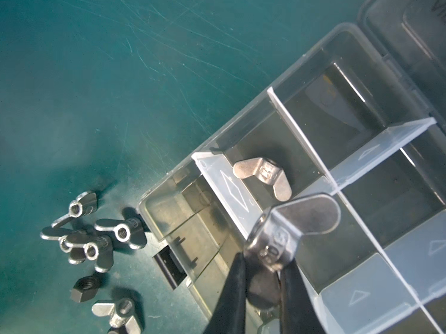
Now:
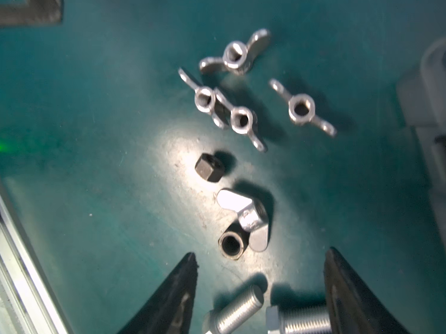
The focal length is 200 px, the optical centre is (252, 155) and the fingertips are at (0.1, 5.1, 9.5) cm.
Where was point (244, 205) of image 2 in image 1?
[110, 310]
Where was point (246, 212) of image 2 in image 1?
[111, 314]
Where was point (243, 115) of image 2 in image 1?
[92, 247]
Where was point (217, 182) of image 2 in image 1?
[92, 298]
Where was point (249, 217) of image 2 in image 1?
[113, 318]
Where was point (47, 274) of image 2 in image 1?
out of view
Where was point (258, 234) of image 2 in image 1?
[130, 325]
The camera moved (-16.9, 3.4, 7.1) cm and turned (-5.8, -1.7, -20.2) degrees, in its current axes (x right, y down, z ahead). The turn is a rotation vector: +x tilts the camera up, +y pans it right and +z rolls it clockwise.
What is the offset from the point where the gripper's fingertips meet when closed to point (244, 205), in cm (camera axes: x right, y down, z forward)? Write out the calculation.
In image 1: (110, 310)
Lens distortion: small
Without the rotation = (110, 310) rotated by (5.8, 1.7, 20.2) degrees = (89, 226)
Parallax in x = 89 - 244 = -155 px
Pixels from centre = 89 - 252 = -163 px
Depth = (focal length · move right - pixels from centre · move ahead) / parallax = (200 · (-16.9) - (-163) · 7.1) / (-155) = (-3380 - (-1157.3)) / (-155) = -2222.7 / (-155) = 14.3 cm
Right of the camera ≈ -0.5 cm
Down from the camera ≈ 3.3 cm
From the fingertips = (right, down, depth) - fingertips = (-0.5, 3.3, 14.3) - (0.1, 5.1, 9.5) = (-0.6, -1.8, 4.8) cm
Between the fingers? no
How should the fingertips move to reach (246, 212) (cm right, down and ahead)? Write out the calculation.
In image 1: (111, 314)
Lens distortion: small
Without the rotation = (111, 314) rotated by (5.8, 1.7, 20.2) degrees = (88, 230)
Parallax in x = 88 - 246 = -158 px
Pixels from centre = 88 - 252 = -164 px
Depth = (focal length · move right - pixels from centre · move ahead) / parallax = (200 · (-16.9) - (-164) · 7.1) / (-158) = (-3380 - (-1164.4)) / (-158) = -2215.6 / (-158) = 14.0 cm
Right of the camera ≈ -0.4 cm
Down from the camera ≈ 3.7 cm
From the fingertips = (right, down, depth) - fingertips = (-0.4, 3.7, 14.0) - (0.1, 5.1, 9.5) = (-0.5, -1.4, 4.5) cm
Between the fingers? no
